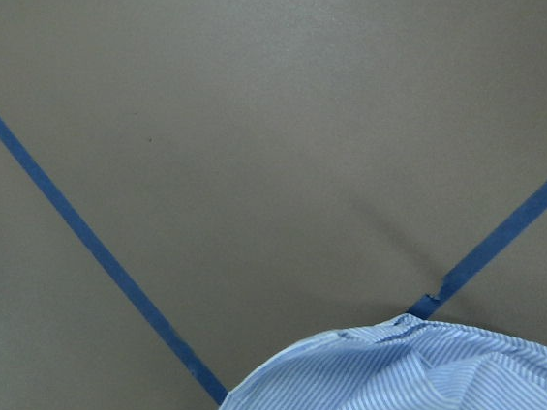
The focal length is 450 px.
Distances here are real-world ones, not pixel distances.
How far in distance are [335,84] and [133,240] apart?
15.7 centimetres

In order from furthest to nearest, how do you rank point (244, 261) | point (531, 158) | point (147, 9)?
point (147, 9) > point (244, 261) > point (531, 158)

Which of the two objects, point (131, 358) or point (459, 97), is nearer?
point (459, 97)

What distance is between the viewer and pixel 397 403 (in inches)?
8.67

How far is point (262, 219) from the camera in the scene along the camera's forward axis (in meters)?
0.26

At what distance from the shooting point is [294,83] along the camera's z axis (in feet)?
0.87

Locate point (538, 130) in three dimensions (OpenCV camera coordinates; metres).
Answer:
(0.135, -0.038, 0.227)

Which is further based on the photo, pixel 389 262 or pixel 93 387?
pixel 93 387

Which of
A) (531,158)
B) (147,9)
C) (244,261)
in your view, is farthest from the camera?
(147,9)

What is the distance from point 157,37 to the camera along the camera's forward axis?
11.38 inches

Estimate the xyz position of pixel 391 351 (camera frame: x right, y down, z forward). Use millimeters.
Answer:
(60, 74, 228)

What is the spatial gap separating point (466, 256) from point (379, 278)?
4.6cm

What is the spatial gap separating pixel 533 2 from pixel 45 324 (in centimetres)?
34.6

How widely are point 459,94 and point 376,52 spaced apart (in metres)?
0.05

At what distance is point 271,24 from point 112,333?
215 mm

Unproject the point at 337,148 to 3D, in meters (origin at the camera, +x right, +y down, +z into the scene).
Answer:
(0.037, -0.032, 0.256)

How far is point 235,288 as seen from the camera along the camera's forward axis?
26.4cm

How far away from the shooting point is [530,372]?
217mm

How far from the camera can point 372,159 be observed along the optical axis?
25.0cm

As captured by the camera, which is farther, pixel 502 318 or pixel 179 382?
pixel 179 382

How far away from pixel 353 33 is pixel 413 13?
1.35 inches

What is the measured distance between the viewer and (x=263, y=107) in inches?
10.59

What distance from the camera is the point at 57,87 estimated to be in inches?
11.96
